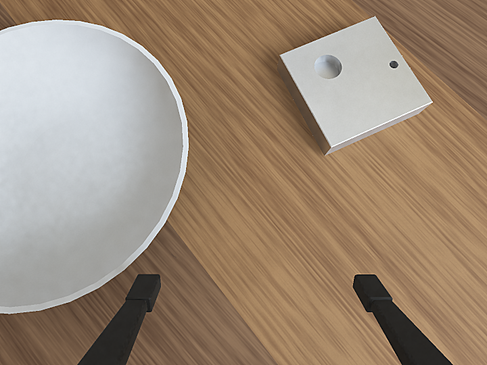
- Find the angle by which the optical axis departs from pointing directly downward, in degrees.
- ~13 degrees.
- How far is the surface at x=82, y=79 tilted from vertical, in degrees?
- ~53 degrees.
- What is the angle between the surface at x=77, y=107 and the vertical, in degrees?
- ~86 degrees.
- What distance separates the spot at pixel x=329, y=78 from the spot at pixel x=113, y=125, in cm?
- ~15.1 centimeters.
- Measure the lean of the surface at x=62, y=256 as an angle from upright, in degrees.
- ~53 degrees.
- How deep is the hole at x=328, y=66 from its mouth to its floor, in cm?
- ~0.7 centimeters.
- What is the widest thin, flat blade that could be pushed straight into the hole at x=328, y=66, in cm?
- ~1.8 centimeters.
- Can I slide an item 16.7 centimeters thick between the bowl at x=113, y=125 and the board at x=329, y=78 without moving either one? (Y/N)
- N.
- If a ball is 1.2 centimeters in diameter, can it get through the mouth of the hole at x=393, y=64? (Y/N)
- N.
